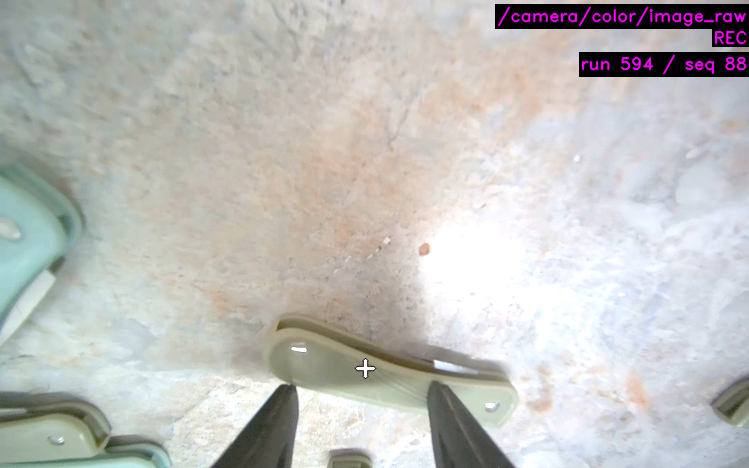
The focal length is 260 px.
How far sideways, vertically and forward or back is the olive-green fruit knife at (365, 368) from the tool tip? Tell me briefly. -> Should be 0.0 cm to the left, 1.2 cm up and 0.0 cm forward.
